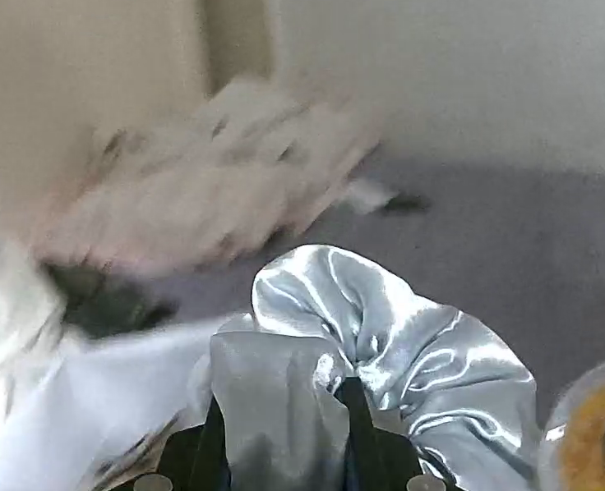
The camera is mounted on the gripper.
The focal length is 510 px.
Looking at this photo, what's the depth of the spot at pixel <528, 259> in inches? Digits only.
25.8
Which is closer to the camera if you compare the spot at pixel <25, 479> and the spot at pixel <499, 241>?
spot at pixel <25, 479>
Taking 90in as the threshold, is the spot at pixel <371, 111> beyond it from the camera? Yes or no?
no
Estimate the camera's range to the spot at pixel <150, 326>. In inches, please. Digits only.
21.3
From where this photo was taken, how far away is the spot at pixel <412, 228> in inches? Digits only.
30.2
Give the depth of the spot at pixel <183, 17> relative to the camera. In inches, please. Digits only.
39.6
